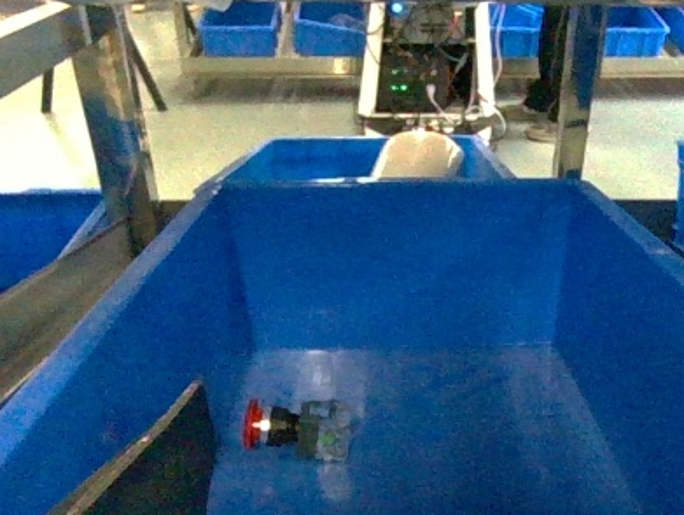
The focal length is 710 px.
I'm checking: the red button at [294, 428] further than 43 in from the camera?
No
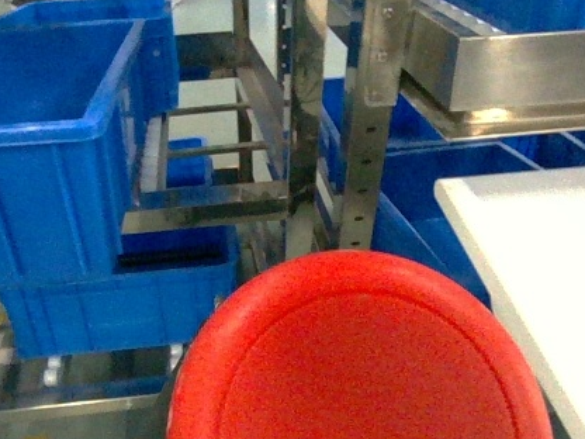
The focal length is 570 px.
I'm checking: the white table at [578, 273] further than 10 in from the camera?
Yes
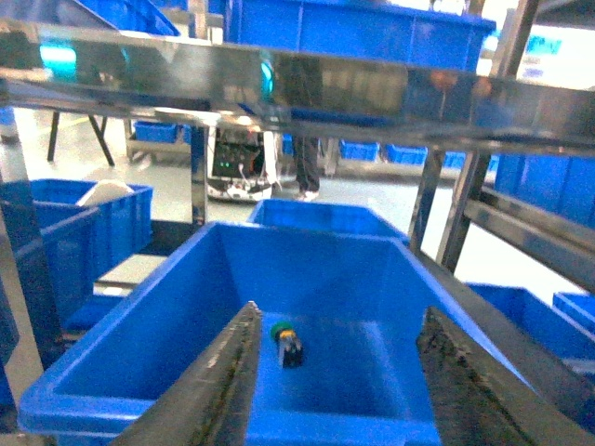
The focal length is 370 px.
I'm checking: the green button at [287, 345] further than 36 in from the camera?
No
